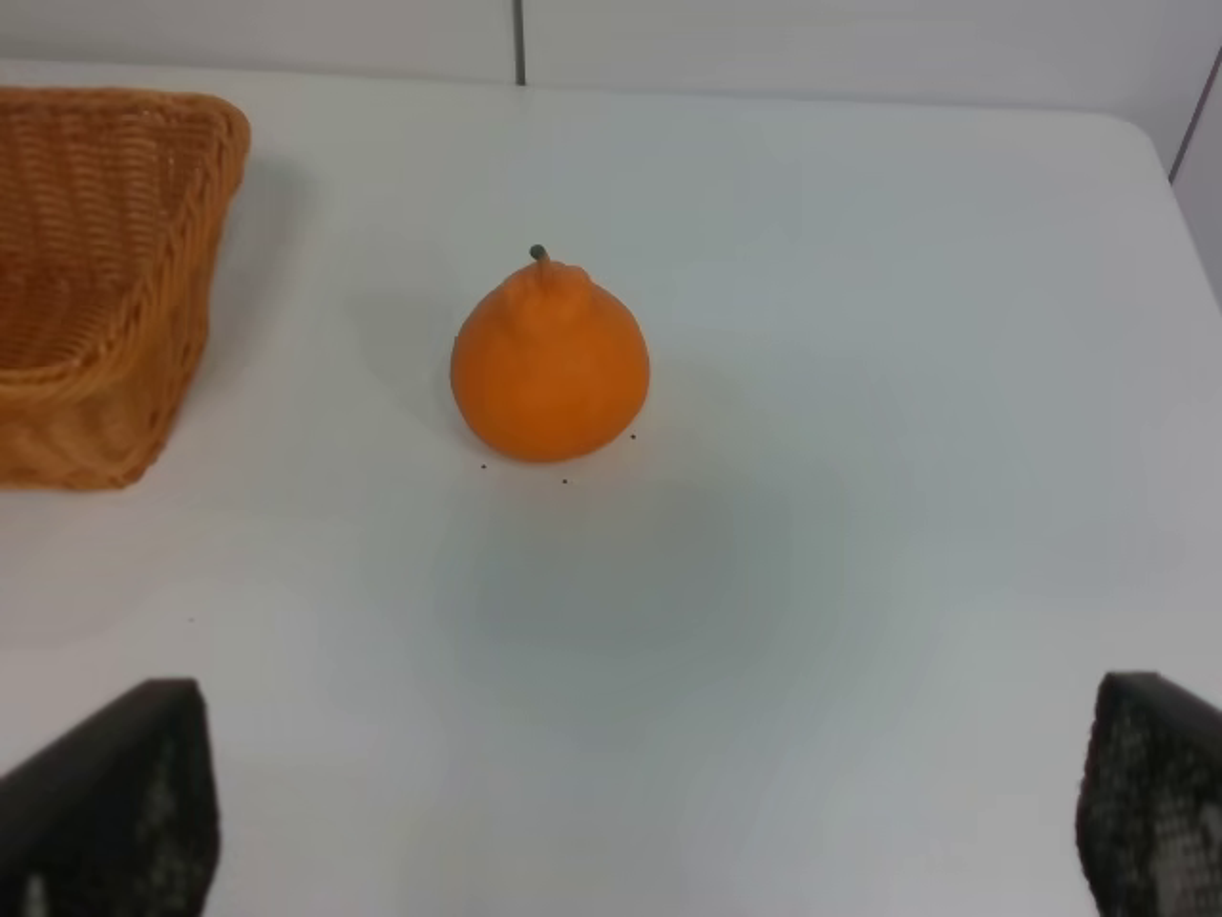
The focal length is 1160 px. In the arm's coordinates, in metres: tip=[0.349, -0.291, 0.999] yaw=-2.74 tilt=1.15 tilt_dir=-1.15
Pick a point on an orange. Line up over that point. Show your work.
Orange: at (548, 358)
Spot straight below the gripper: below the picture
Offset right in the picture ≈ -0.029 m
Offset up in the picture ≈ 0.288 m
Picture right, in the arm's axes = (cos(yaw), sin(yaw)) = (cos(-2.74), sin(-2.74)) = (-0.920, -0.391)
Picture up, in the arm's axes = (-sin(yaw), cos(yaw)) = (0.391, -0.920)
Move = offset right × picture right + offset up × picture up = -0.029 × (-0.920, -0.391) + 0.288 × (0.391, -0.920) = (0.139, -0.254) m
Goal = tip + move = (0.349, -0.291) + (0.139, -0.254) = (0.488, -0.545) m
Length of the move = √(0.139² + (-0.254)²) = 0.290 m
Lined up to begin with (within 0.02 m)? 0.290 ≥ 0.02, so no
